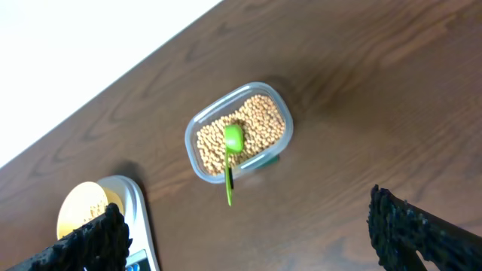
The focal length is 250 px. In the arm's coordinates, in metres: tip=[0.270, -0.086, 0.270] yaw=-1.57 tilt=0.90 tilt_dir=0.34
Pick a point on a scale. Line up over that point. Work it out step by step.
Scale: pixel (141, 259)
Spot straight below the gripper: (318, 233)
Error right in the image ~ -0.291 m
Error up in the image ~ -0.042 m
Image right, in the arm's axes = (cos(yaw), sin(yaw)) = (cos(-1.57), sin(-1.57)) = (0.001, -1.000)
Image up, in the arm's axes = (-sin(yaw), cos(yaw)) = (1.000, 0.001)
Move = error right * image right + error up * image up = -0.291 * (0.001, -1.000) + (-0.042) * (1.000, 0.001) = (-0.042, 0.291) m
Target = tip + move = (0.270, -0.086) + (-0.042, 0.291) = (0.228, 0.205) m
Length of the move = sqrt((-0.042)**2 + 0.291**2) = 0.294 m
Lined up to begin with (within 0.02 m)? 0.294 >= 0.02, so no
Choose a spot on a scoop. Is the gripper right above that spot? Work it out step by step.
Scoop: pixel (233, 131)
Spot straight below the gripper: (318, 233)
Error right in the image ~ -0.098 m
Error up in the image ~ 0.140 m
Image right, in the arm's axes = (cos(yaw), sin(yaw)) = (cos(-1.57), sin(-1.57)) = (0.001, -1.000)
Image up, in the arm's axes = (-sin(yaw), cos(yaw)) = (1.000, 0.001)
Move = error right * image right + error up * image up = -0.098 * (0.001, -1.000) + 0.140 * (1.000, 0.001) = (0.140, 0.098) m
Target = tip + move = (0.270, -0.086) + (0.140, 0.098) = (0.410, 0.012) m
Length of the move = sqrt(0.140**2 + 0.098**2) = 0.171 m
Lined up (within 0.02 m)? 0.171 >= 0.02, so no
